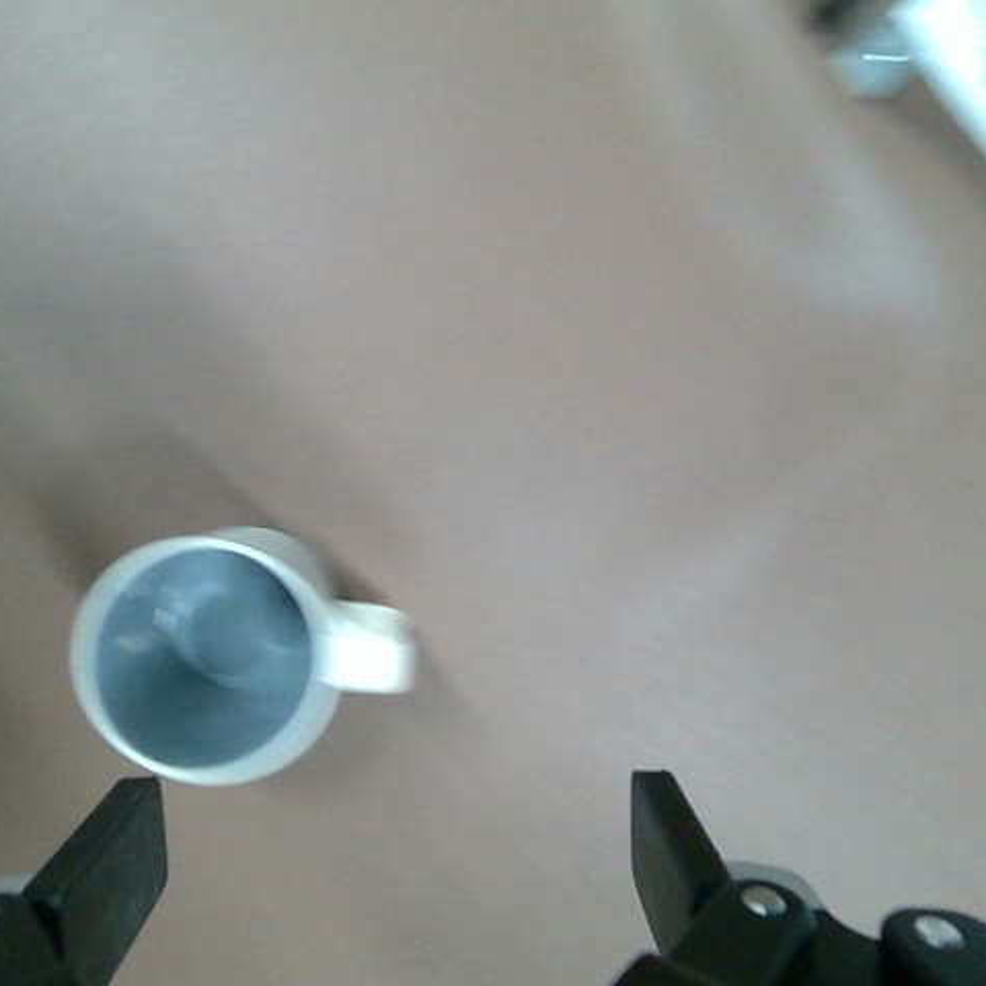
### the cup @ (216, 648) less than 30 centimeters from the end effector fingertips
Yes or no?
Yes.

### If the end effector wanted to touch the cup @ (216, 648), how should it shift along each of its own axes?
8.8 centimeters to the left, 2.5 centimeters down and 17.5 centimeters forward.

